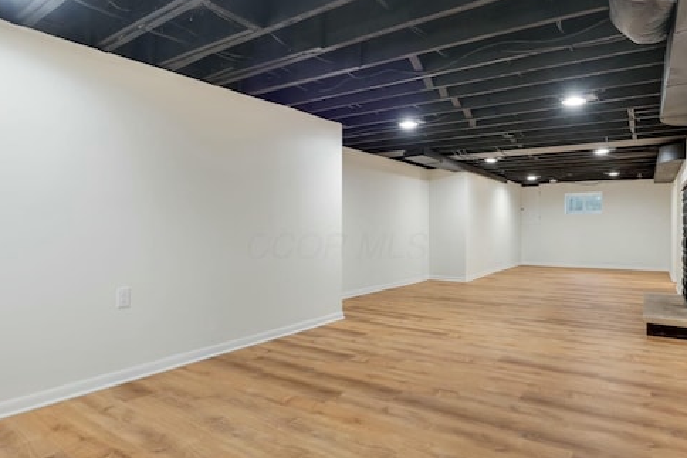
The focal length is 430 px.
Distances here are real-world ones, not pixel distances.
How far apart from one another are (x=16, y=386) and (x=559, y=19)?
3771mm

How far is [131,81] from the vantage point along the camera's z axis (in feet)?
10.3

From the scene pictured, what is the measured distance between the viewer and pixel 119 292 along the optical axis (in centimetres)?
303

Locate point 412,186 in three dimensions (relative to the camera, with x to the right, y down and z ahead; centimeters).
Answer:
(131, -80, 838)

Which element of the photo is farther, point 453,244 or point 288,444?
point 453,244

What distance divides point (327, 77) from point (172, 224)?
5.59 ft

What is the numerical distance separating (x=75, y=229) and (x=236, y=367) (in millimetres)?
1520

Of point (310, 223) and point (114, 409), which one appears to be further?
point (310, 223)

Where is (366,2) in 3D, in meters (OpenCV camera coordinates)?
(0.14, -1.33, 2.62)

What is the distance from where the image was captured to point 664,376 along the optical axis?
321cm

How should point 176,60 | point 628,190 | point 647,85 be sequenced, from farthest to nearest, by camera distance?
point 628,190
point 647,85
point 176,60

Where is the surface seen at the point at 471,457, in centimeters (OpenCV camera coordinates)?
(61, 109, 205)

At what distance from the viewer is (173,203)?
3373 mm

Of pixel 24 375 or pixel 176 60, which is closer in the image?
pixel 24 375

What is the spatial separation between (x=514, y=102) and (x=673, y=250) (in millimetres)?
6811

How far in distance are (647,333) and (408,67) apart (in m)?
3.61

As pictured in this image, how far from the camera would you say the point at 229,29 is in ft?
8.94

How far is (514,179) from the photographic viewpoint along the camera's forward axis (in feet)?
36.0

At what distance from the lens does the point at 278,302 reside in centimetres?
432

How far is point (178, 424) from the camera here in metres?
2.37

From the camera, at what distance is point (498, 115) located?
180 inches

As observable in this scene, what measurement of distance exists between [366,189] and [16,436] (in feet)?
18.4

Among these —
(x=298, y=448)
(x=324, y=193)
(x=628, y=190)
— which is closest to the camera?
(x=298, y=448)
